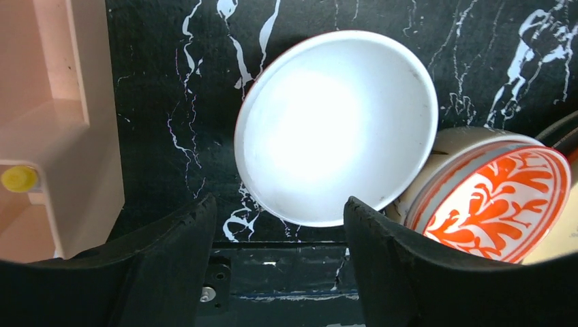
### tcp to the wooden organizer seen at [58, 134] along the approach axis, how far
13mm.

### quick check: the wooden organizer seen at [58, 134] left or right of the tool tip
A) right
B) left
B) left

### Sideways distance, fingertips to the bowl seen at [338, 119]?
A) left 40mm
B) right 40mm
B) right 40mm

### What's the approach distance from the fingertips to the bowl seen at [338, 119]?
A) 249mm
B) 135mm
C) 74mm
C) 74mm

